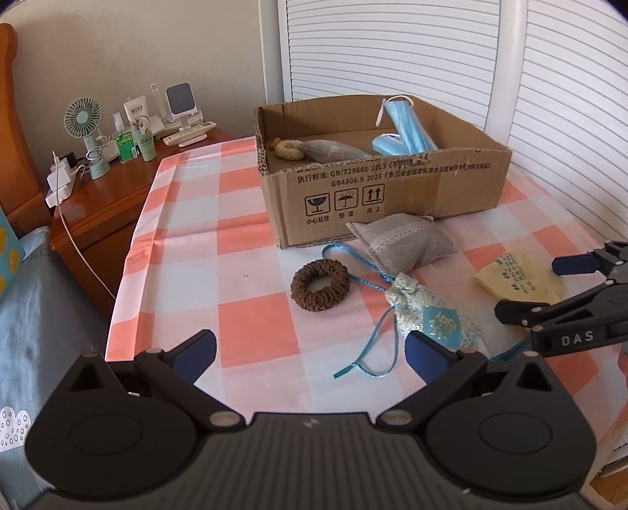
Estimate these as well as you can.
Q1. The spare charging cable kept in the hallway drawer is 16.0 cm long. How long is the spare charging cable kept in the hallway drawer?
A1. The spare charging cable is 16.0 cm long.

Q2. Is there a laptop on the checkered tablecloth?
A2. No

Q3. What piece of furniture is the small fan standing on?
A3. The wooden nightstand

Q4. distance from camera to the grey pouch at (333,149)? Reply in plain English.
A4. 0.301 metres, roughly.

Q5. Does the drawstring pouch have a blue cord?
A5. Yes, it does

